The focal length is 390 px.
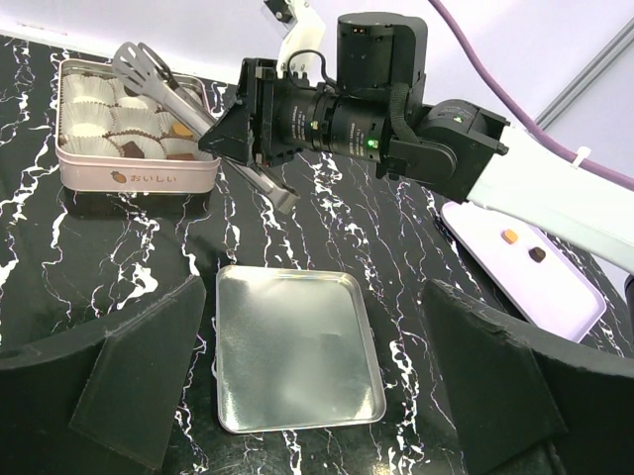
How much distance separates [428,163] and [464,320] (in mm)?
224

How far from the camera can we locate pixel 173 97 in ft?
1.35

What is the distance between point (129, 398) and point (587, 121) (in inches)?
42.60

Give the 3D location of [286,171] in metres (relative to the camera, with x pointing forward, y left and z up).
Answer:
(0.610, 0.050, 0.110)

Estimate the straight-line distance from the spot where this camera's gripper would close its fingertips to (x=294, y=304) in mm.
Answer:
328

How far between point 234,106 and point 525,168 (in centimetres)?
26.5

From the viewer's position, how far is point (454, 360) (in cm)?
11.9

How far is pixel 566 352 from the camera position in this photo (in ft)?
0.26

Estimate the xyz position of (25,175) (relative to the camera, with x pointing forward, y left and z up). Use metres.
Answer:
(0.440, 0.338, 0.076)

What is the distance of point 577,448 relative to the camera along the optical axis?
6.6 cm

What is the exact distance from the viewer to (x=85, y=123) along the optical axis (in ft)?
1.59

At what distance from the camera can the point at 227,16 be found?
0.63 meters

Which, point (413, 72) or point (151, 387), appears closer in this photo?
point (151, 387)

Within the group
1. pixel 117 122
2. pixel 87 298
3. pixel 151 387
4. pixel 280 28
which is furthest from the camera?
pixel 117 122

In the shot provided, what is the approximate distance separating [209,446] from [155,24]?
0.62 m

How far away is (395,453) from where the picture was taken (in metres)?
0.41

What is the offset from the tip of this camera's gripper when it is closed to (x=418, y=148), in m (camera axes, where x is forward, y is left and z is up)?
(0.160, -0.082, 0.093)

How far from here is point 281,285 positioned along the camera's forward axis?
0.48 meters

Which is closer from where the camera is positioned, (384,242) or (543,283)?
(384,242)

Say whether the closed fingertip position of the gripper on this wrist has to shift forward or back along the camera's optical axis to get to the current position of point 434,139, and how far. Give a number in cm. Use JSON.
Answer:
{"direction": "forward", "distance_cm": 16.0}

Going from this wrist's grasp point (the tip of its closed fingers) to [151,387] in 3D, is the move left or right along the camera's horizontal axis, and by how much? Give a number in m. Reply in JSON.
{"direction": "left", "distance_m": 0.043}

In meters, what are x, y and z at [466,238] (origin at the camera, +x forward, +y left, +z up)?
(0.669, -0.256, 0.004)

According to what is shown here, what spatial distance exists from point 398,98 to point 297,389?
30.3cm

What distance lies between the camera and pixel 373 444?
0.41 meters

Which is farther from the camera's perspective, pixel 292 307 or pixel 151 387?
pixel 292 307

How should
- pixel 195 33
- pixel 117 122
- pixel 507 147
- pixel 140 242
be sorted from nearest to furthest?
pixel 507 147 < pixel 140 242 < pixel 117 122 < pixel 195 33

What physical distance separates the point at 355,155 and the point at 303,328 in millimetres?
214
